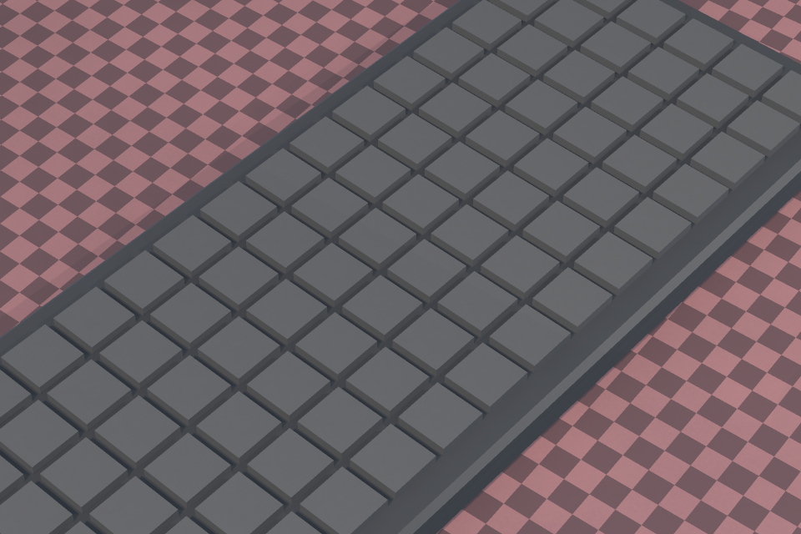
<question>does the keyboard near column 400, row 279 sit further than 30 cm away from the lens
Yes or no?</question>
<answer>yes</answer>
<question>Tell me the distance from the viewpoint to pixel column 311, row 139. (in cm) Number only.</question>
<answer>58.2</answer>
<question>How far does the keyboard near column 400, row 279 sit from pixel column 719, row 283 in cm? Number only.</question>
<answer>9.7</answer>
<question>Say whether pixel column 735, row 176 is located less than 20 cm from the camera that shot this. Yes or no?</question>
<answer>no</answer>
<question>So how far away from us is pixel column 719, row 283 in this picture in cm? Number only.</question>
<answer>56.6</answer>
